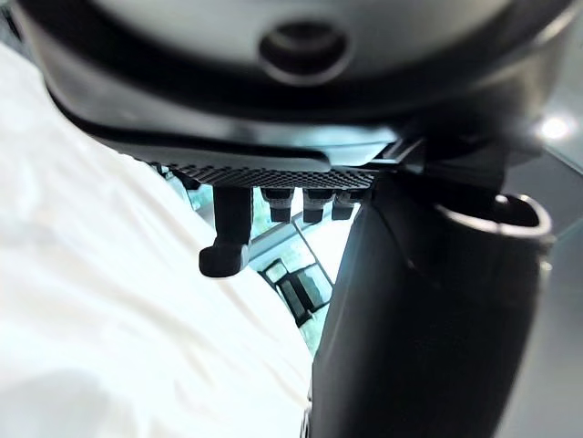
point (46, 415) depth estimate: 5.1 in
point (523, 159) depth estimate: 2.1 in
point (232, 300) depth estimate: 19.0 in
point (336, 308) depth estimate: 2.6 in
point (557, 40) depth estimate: 1.5 in
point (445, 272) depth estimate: 1.8 in
